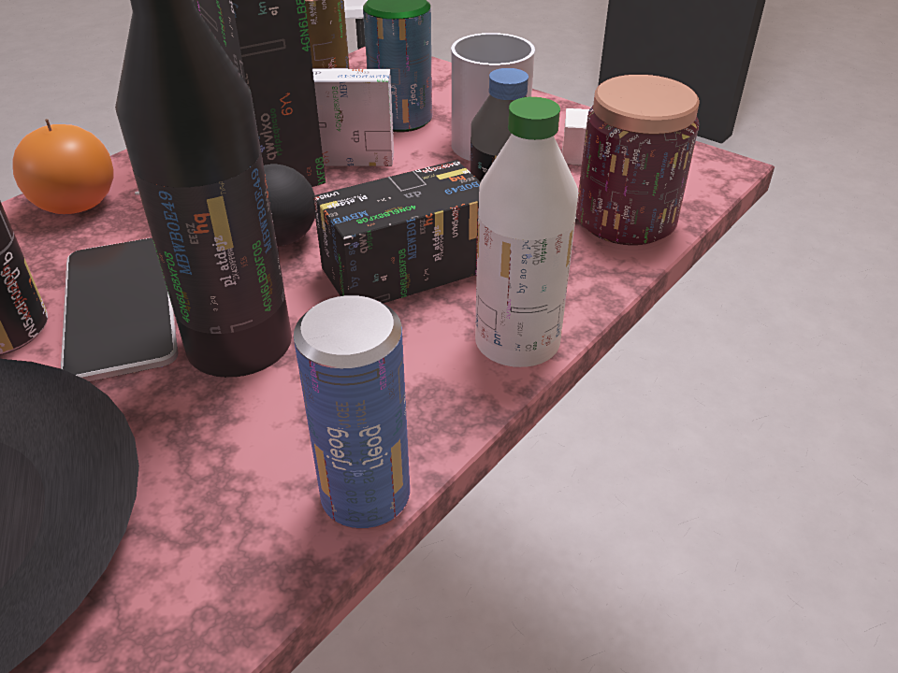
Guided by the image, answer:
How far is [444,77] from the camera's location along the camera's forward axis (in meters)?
0.942

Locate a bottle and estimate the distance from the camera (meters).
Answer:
[525, 240], 0.495 meters

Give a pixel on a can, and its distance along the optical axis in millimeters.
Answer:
(404, 55), 780 millimeters

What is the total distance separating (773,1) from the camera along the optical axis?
3310 mm

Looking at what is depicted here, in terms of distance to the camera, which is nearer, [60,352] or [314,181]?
[60,352]

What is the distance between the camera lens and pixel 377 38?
2.538ft

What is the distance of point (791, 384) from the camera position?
1601 millimetres

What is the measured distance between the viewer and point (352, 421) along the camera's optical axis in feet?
1.307

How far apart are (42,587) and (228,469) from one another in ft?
0.387

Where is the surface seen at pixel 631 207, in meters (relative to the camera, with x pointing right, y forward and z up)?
(0.148, 0.649, 0.104)

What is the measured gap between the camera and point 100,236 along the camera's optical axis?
689 mm

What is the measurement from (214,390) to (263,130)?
0.259 metres

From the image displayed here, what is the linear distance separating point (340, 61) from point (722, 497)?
0.971 meters

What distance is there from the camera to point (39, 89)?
2660mm

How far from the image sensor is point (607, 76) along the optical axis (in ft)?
8.174

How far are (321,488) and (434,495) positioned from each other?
7.0cm

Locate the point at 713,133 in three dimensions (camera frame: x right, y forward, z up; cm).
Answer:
(77.7, 236.5, 59.9)

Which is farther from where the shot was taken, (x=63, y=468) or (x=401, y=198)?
(x=401, y=198)

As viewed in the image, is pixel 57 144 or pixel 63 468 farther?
pixel 57 144
